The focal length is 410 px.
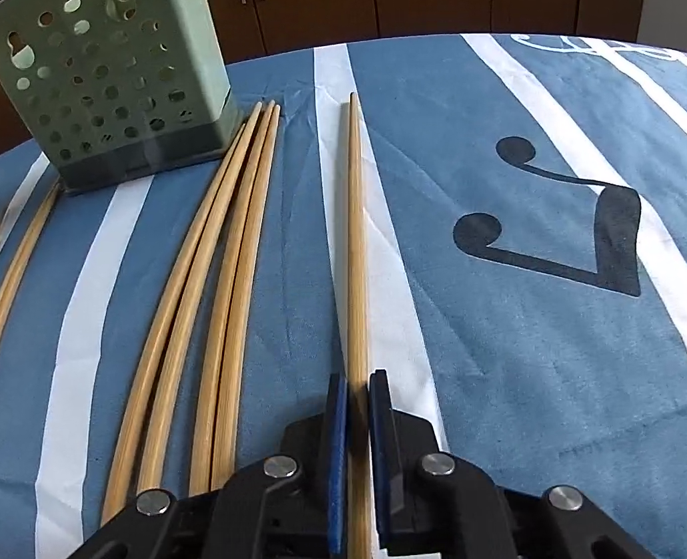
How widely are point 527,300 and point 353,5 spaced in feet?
4.252

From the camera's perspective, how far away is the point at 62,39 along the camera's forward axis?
0.483 ft

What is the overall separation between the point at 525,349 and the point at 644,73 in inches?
12.42

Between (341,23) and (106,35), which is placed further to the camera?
(341,23)

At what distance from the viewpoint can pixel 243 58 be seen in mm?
1183

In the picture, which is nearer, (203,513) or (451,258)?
(203,513)

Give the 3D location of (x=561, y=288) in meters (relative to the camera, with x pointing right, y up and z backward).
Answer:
(0.083, -0.003, -0.142)

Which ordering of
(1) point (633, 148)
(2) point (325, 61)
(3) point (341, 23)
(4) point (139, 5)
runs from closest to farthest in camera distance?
1. (4) point (139, 5)
2. (1) point (633, 148)
3. (2) point (325, 61)
4. (3) point (341, 23)

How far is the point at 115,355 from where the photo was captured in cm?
14.9

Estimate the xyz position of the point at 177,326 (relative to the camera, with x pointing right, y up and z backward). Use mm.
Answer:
(-63, -18, -148)

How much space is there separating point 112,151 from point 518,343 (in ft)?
0.776

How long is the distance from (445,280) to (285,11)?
126.7 centimetres

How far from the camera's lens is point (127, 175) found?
8.88 inches

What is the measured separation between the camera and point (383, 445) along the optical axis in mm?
87

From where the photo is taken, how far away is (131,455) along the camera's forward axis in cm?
12.0

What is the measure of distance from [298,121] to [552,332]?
185 mm

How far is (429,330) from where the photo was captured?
14.0 centimetres

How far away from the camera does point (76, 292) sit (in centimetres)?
17.5

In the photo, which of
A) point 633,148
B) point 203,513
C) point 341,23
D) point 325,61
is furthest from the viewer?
point 341,23

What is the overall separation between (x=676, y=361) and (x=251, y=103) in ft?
0.923

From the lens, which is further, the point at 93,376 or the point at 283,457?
the point at 93,376

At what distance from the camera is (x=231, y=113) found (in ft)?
0.752

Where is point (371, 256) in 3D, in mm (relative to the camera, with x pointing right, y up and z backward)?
(11, 9, -163)
